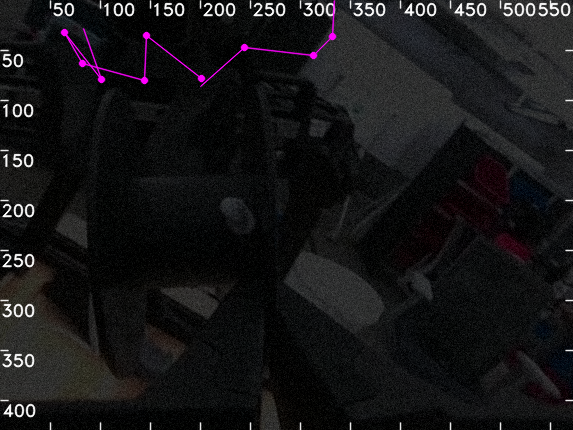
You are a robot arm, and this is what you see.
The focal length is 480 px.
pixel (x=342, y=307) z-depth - 1.9m
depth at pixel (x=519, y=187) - 4.9m
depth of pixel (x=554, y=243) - 4.7m
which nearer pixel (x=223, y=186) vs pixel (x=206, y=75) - pixel (x=223, y=186)
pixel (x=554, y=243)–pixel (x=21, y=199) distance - 4.5m
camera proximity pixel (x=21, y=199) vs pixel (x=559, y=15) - pixel (x=21, y=199)
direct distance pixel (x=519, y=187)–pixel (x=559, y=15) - 1.5m
